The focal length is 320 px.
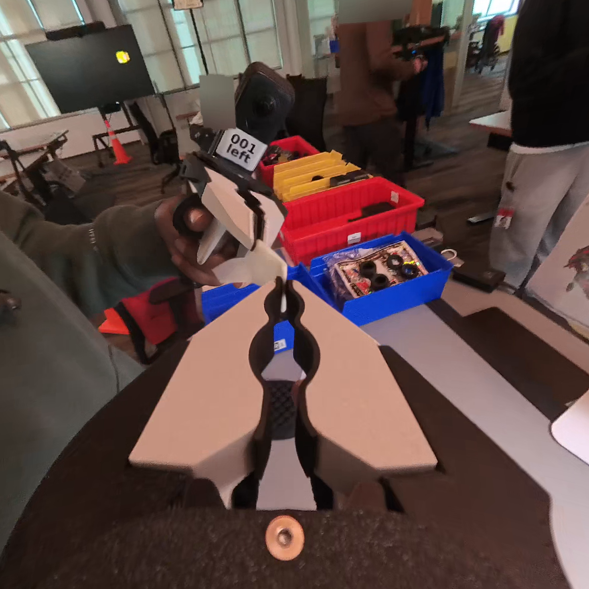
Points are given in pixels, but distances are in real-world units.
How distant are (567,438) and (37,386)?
70.7 cm

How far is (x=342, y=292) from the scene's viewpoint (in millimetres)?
823

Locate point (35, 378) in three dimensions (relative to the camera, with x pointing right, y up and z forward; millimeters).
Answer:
(-161, -52, 192)

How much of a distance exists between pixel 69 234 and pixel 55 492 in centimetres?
35.6

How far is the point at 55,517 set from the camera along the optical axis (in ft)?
0.17

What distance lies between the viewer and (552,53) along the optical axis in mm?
882

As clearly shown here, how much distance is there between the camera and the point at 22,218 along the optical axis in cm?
32.5

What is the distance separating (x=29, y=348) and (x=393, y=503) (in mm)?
235

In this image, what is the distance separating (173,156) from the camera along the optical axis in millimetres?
4075

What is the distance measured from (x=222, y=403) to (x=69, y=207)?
150.7 cm

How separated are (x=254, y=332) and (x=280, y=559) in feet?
0.20

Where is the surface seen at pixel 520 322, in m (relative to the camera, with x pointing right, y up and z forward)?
(0.503, -0.067, 0.733)

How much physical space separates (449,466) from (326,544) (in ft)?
0.10

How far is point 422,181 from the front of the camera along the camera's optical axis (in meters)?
3.28

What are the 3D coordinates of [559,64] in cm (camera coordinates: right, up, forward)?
(68.2, 59.0, 88.9)

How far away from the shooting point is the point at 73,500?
2.15 inches

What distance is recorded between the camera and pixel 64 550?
0.05m

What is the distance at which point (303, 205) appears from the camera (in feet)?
3.69
